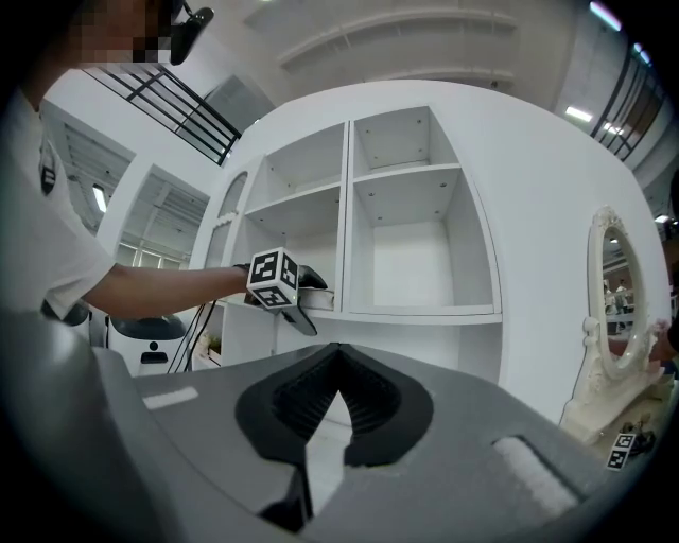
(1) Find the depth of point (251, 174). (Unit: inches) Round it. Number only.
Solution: 22
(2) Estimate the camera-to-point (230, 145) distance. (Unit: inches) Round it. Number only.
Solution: 66
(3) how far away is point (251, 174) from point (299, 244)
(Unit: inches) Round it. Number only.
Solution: 14
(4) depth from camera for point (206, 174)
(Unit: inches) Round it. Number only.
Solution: 54
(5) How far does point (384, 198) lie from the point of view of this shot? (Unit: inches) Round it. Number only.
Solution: 16
